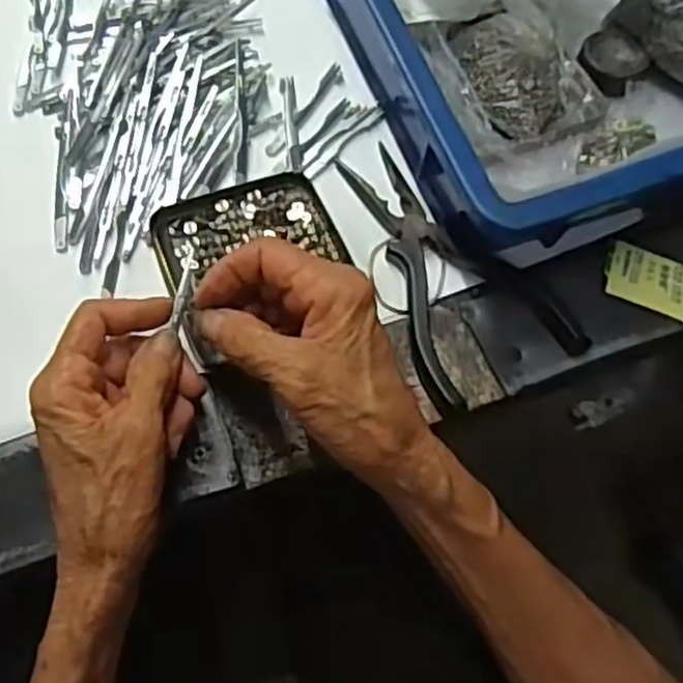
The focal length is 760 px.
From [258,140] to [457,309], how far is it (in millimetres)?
151

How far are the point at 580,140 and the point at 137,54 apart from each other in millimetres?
268

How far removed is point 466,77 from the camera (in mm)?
458

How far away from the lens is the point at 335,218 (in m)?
0.429

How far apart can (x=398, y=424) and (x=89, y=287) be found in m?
0.184

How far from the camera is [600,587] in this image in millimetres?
1179

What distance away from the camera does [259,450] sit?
390mm

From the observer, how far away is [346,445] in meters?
0.319

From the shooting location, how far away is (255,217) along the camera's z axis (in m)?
0.425

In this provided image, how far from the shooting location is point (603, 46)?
18.92 inches

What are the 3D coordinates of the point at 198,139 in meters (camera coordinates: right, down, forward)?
(-0.085, -0.121, 0.433)

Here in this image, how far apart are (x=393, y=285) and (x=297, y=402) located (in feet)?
0.462

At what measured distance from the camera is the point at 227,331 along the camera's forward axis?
32.7cm

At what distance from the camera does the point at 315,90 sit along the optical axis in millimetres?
468

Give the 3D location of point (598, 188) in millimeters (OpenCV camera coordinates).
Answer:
(119, -76, 384)

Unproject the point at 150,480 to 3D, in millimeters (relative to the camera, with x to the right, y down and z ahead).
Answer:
(-76, 52, 303)
